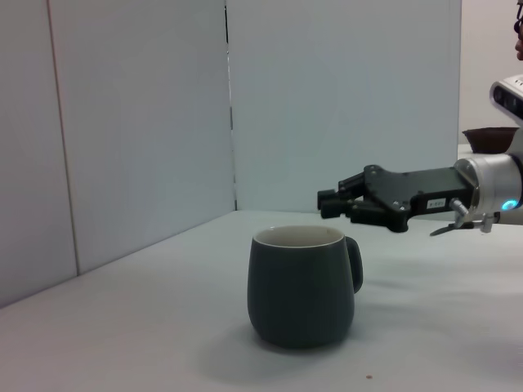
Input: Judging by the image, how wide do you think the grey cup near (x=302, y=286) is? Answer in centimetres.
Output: The grey cup near (x=302, y=286): about 9.1cm.
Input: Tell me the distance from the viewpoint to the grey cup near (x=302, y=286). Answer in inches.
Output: The depth is 15.7in.
